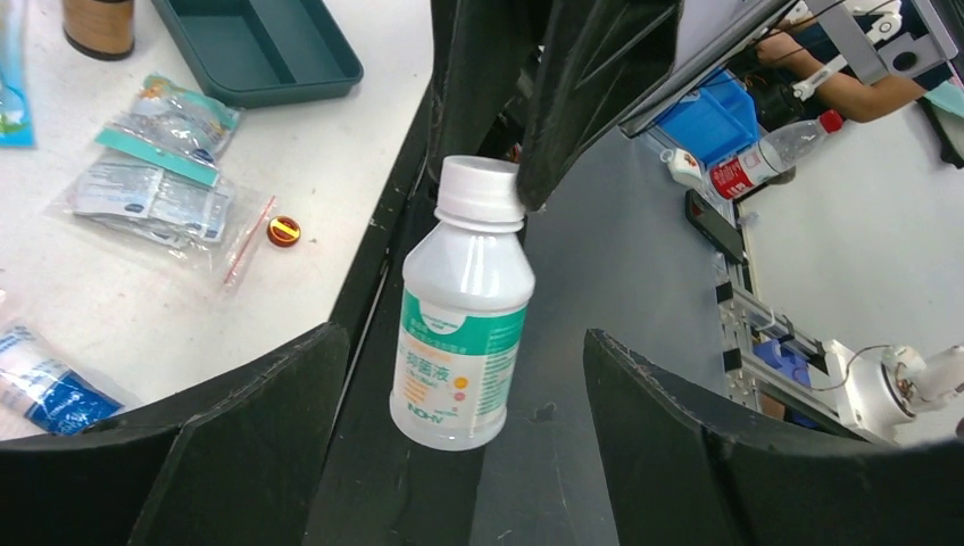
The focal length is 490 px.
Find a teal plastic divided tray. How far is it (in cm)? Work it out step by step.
Pixel: (266, 50)
Edge pixels: (182, 54), (354, 54)
Size in the image = 354 - 182 = 172 px
True size ≈ 16.0 cm
Depth = focal length · true size / size in the image = 490 · 16.0 / 172 = 45.6 cm
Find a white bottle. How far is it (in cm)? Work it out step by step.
Pixel: (466, 272)
Edge pixels: (403, 297), (524, 309)
Size in the image = √((524 - 403)² + (309 - 297)²) = 122 px
True size ≈ 4.0 cm
Depth = focal length · true size / size in the image = 490 · 4.0 / 122 = 16.1 cm
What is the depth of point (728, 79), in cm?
97.7
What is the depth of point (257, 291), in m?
0.380
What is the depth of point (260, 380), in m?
0.097
